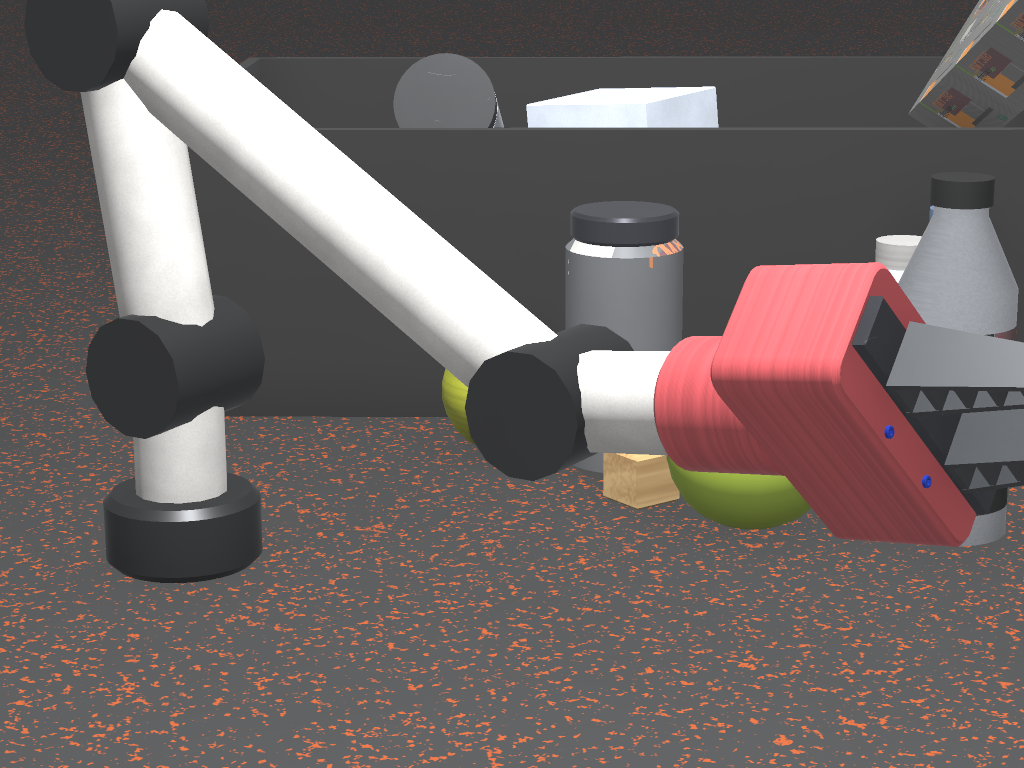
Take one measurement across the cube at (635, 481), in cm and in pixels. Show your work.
Physical span ~ 3.6 cm
Edge pixels: (603, 481), (673, 481)
Span in the image = 673 - 603 = 70 px
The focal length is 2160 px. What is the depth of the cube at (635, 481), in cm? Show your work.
Depth = focal length * physical span / span in the image = 2160 * 3.6 / 70 = 111.1 cm
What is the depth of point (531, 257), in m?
1.250
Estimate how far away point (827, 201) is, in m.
1.237
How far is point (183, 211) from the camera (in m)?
0.982
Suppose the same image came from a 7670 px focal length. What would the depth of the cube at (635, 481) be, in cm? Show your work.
Depth = focal length * physical span / span in the image = 7670 * 3.6 / 70 = 394.5 cm
